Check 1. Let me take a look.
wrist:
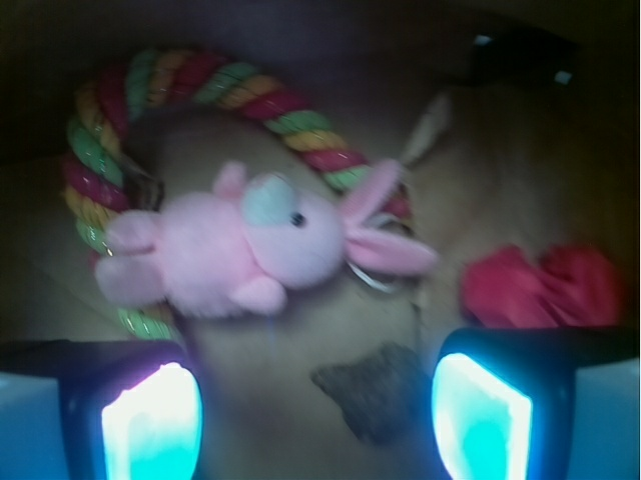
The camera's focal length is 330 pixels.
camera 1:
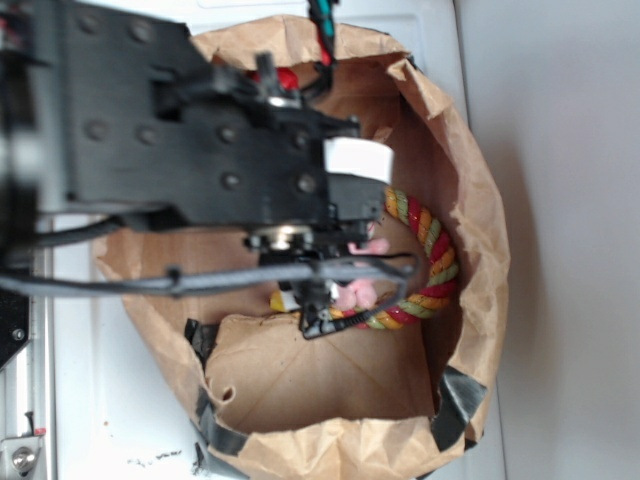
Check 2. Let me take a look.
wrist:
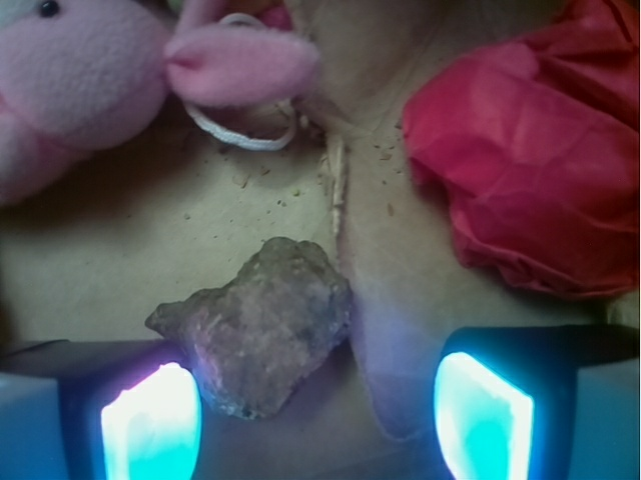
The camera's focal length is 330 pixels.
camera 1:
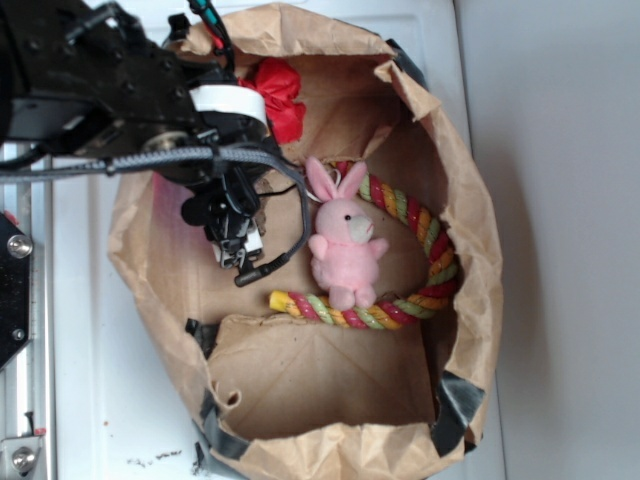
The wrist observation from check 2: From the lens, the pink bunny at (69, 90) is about 0.055 m away.
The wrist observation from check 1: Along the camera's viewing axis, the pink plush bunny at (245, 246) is 0.106 m out.
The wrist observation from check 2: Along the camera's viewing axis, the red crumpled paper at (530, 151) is 0.047 m out.
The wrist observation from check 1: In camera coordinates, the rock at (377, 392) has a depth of 0.120 m.
